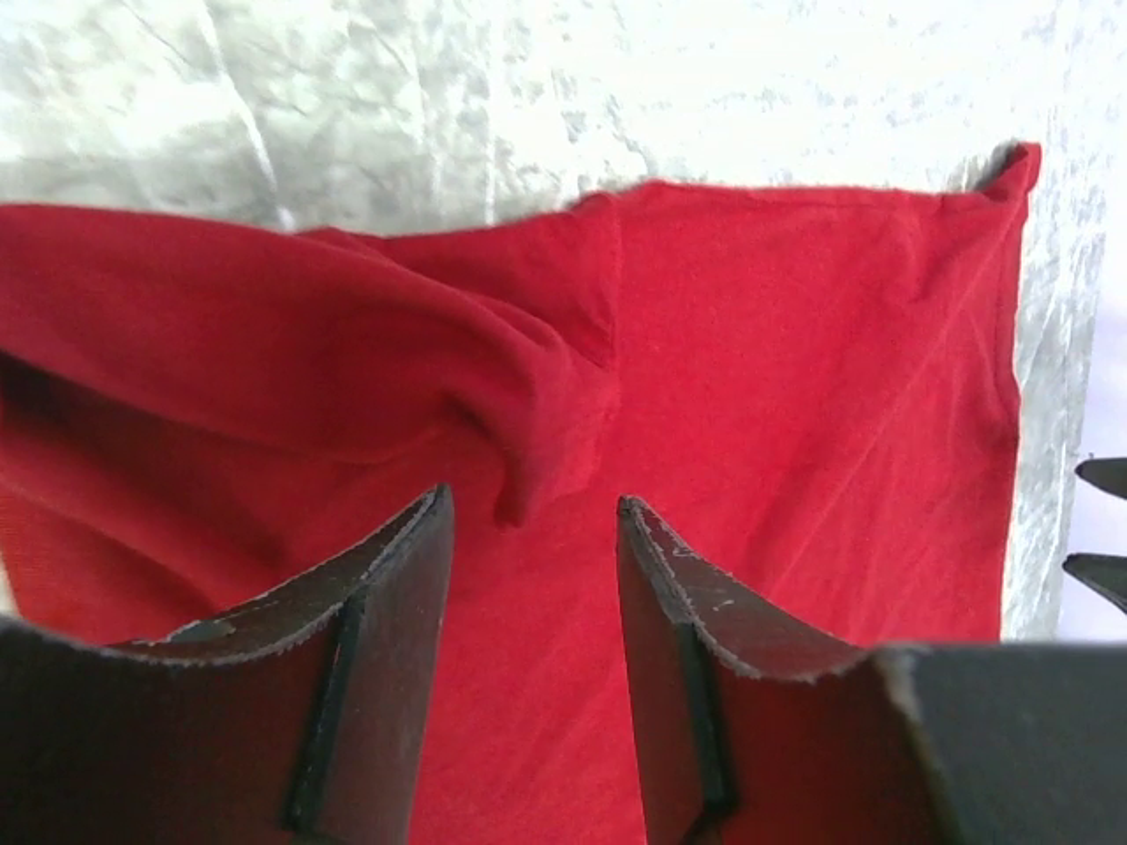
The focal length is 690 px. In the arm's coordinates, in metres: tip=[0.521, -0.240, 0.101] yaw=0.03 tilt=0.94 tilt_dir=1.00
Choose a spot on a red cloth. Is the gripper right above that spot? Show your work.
Red cloth: pixel (777, 365)
Going straight down, the gripper lands at: (405, 460)
Gap right in the image ~ 0.188 m
Gap up in the image ~ 0.022 m
Image right, in the arm's axes = (cos(yaw), sin(yaw)) = (cos(0.03), sin(0.03)) = (1.000, 0.030)
Image up, in the arm's axes = (-sin(yaw), cos(yaw)) = (-0.030, 1.000)
Move = gap right * image right + gap up * image up = 0.188 * (1.000, 0.030) + 0.022 * (-0.030, 1.000) = (0.187, 0.028) m
Target = tip + move = (0.521, -0.240) + (0.187, 0.028) = (0.708, -0.212) m
Length of the move = sqrt(0.187**2 + 0.028**2) = 0.189 m
Lined up (within 0.02 m)? 0.189 >= 0.02, so no
